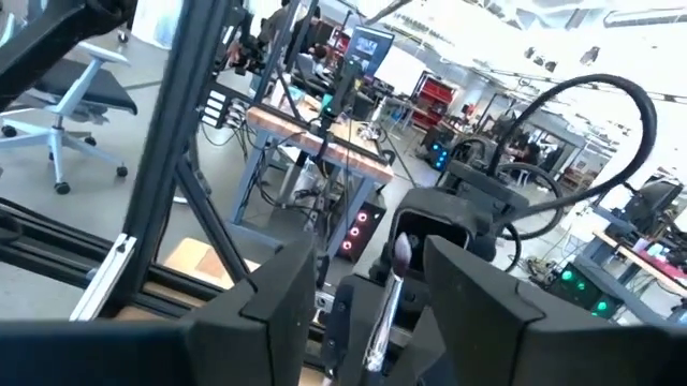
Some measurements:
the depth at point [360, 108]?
237.1 centimetres.
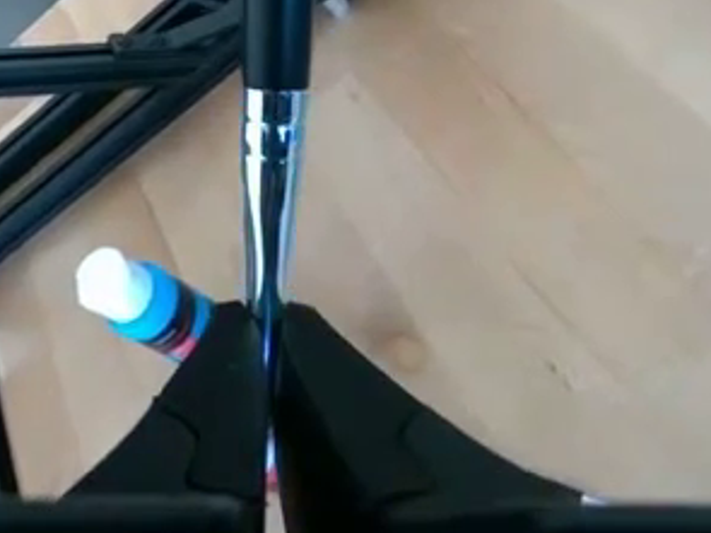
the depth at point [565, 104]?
37.0 centimetres.
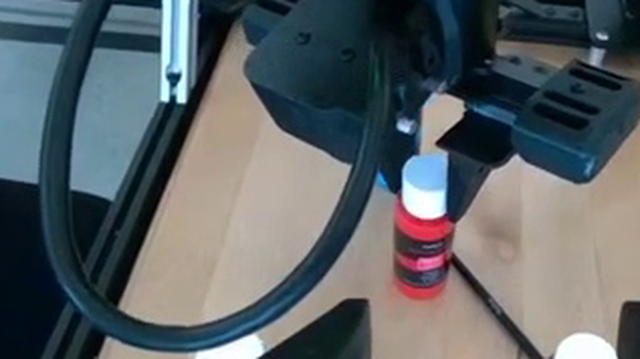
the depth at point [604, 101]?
22.9 centimetres.
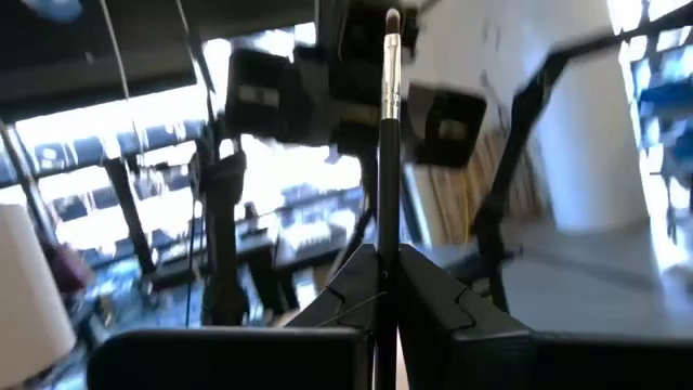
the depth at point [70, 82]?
285.8 centimetres.
